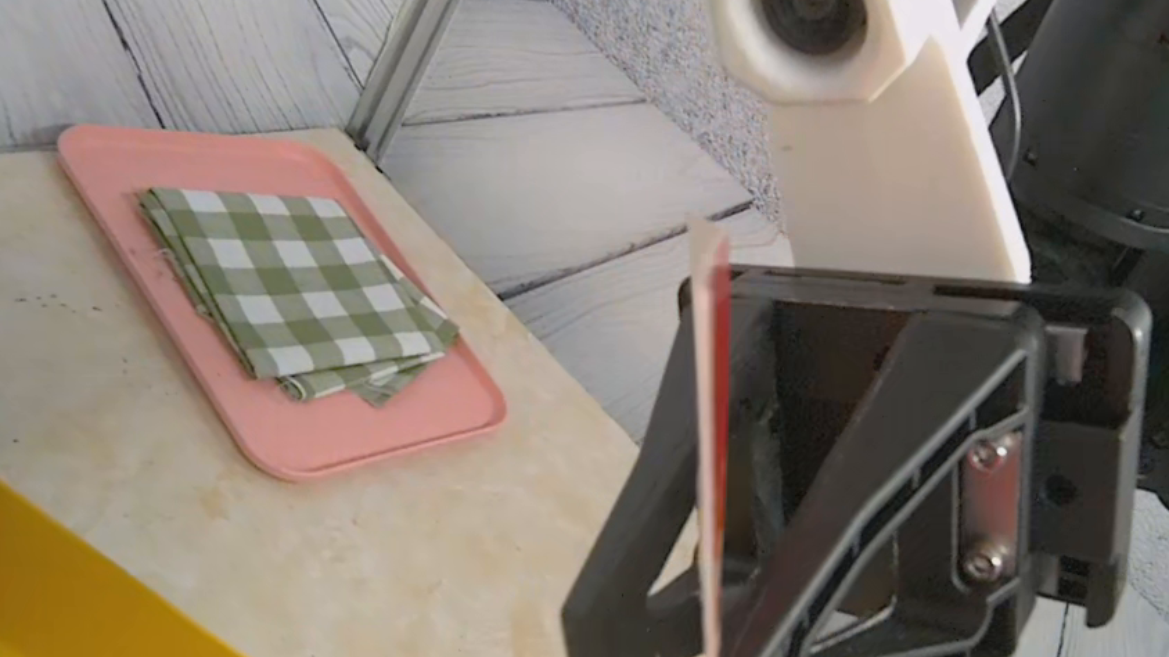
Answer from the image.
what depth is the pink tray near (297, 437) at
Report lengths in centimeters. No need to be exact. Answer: 60cm
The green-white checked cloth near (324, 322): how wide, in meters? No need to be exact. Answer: 0.20m
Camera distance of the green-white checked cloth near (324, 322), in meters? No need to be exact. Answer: 0.67m
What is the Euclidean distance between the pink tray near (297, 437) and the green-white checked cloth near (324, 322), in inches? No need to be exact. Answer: 4in
